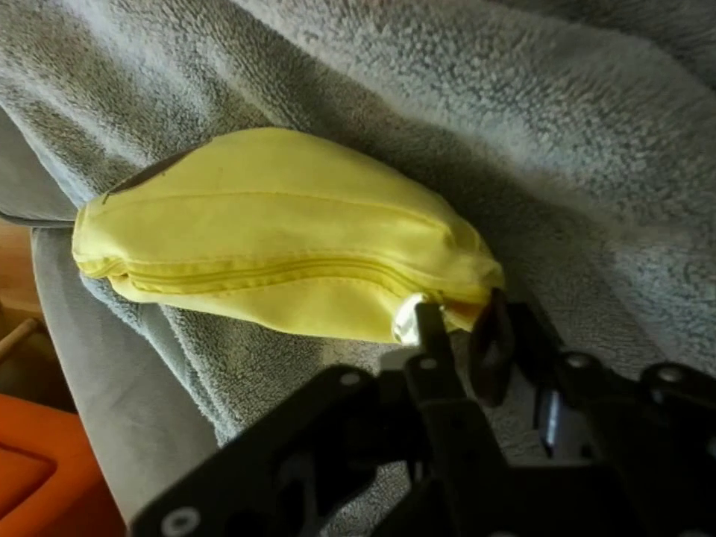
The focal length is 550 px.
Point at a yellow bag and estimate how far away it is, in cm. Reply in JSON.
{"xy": [280, 236], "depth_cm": 19.1}
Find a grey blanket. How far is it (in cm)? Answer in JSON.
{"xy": [621, 127], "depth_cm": 14.5}
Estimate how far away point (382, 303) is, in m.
0.19
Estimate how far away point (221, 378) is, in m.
0.27
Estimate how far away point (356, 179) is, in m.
0.19
